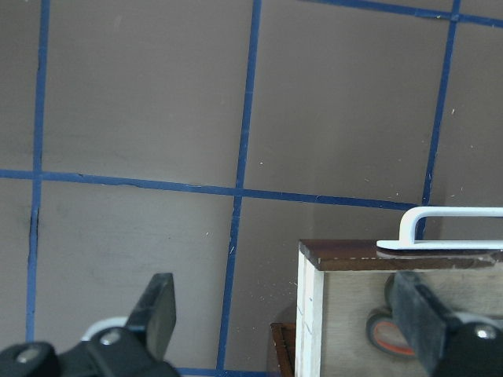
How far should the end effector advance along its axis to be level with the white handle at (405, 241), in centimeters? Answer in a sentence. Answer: The along-axis distance from the fingertips to the white handle at (405, 241) works out to 14.5 cm.
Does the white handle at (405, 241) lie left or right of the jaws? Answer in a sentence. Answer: Horizontally, the white handle at (405, 241) is offset from the gripper to the right.
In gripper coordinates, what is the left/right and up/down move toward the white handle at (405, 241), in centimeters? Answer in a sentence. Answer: To center the white handle at (405, 241) on the tool axis, the gripper moves 10.8 cm to the right and 3.6 cm down.
